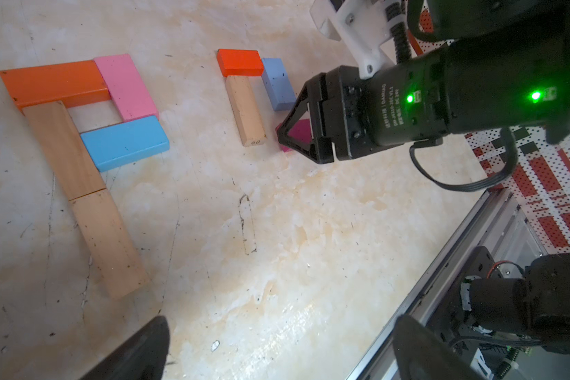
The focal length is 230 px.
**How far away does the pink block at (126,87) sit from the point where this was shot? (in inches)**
8.1 inches

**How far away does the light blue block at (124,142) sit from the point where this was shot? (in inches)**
7.6 inches

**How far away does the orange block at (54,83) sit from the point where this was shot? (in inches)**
7.2 inches

